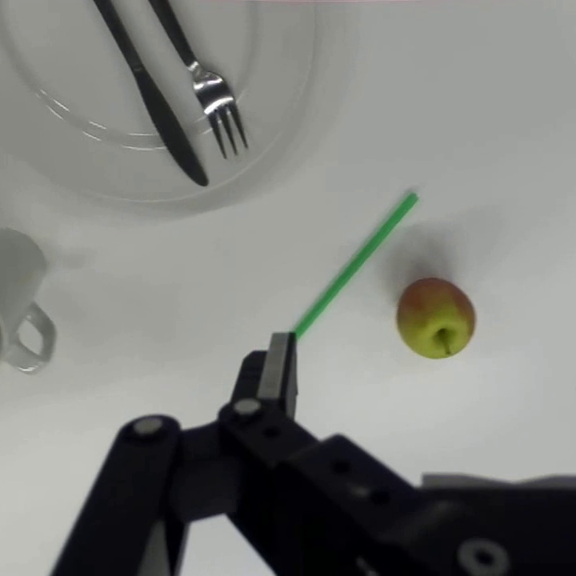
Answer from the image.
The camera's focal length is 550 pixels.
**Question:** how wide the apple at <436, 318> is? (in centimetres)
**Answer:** 6.5 centimetres

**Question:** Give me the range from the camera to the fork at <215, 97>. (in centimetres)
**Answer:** 39.3 centimetres

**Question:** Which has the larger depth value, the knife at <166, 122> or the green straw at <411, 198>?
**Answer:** The green straw

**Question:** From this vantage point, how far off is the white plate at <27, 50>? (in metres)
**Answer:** 0.379 metres

